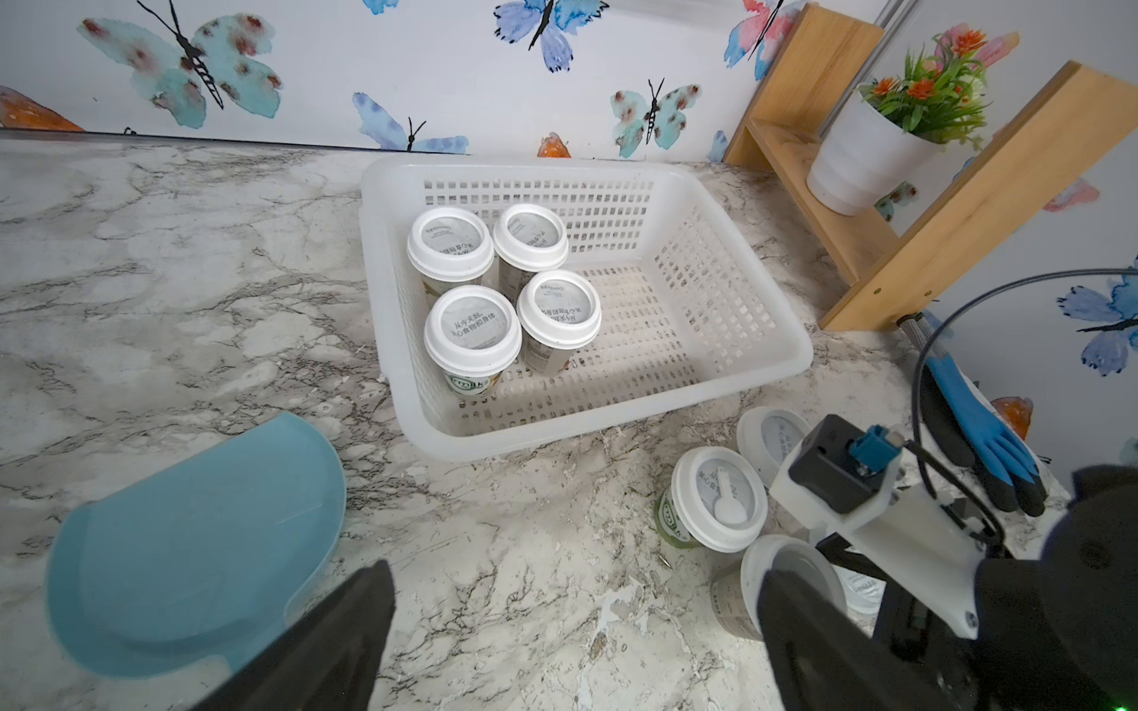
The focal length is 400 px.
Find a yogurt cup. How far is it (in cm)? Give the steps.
Pixel: (472, 332)
Edge pixels: (445, 292), (499, 375)
Span in the image = sqrt((499 - 445)^2 + (375 - 292)^2) = 99 px
True span: about 7.0 cm
Depth = focal length * true span / span in the image = 400 * 7.0 / 99 = 28.3 cm
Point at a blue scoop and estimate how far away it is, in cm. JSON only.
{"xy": [184, 566], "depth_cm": 24.5}
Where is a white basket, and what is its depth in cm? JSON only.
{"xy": [701, 332], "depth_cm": 43.5}
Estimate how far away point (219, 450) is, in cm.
28.2
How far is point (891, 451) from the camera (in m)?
0.171
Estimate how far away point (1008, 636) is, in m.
0.151
